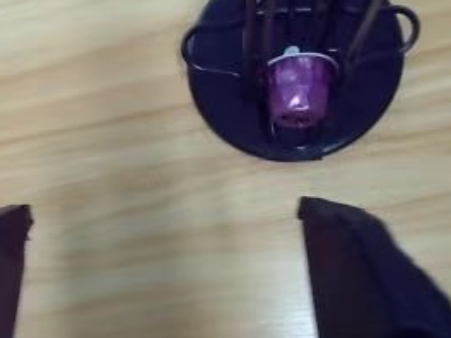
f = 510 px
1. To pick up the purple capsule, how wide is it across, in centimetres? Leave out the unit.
2.7
